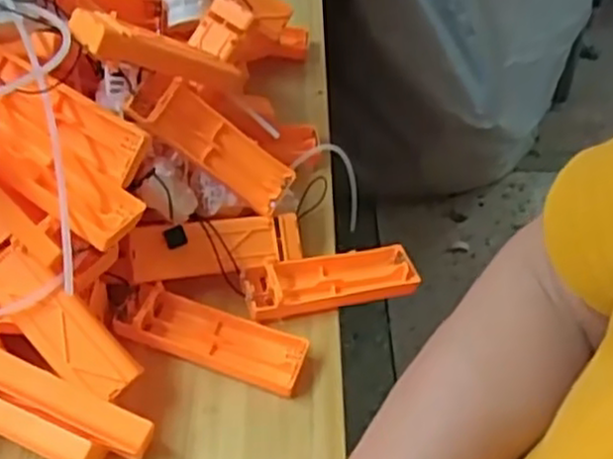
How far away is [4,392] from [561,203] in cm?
27.9

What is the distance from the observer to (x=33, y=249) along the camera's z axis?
36.9 cm

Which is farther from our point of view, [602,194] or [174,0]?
[174,0]

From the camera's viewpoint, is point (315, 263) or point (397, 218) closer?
point (315, 263)

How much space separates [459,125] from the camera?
1.36 m

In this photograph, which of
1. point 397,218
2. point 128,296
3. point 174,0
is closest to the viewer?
point 128,296

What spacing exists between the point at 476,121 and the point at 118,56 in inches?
41.59

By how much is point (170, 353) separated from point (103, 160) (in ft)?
0.38

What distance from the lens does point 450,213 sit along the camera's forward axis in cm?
153.9

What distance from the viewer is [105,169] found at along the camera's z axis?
389 millimetres

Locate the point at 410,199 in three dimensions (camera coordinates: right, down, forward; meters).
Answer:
(0.208, -0.061, 1.531)

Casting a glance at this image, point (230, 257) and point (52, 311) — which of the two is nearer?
point (52, 311)

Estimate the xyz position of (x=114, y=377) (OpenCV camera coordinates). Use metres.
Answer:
(-0.096, 0.074, 0.373)

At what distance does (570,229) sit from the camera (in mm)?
330

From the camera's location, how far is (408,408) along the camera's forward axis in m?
0.35

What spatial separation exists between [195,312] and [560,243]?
0.692 ft

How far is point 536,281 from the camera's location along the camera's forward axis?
36.8cm

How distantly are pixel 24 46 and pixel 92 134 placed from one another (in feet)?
0.20

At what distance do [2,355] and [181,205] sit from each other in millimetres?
133

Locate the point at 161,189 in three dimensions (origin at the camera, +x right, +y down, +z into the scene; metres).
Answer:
(-0.084, -0.023, 0.436)

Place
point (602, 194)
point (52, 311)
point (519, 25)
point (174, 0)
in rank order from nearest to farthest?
point (602, 194)
point (52, 311)
point (174, 0)
point (519, 25)

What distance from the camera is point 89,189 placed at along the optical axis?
381 millimetres

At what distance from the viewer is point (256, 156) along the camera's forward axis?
0.47m
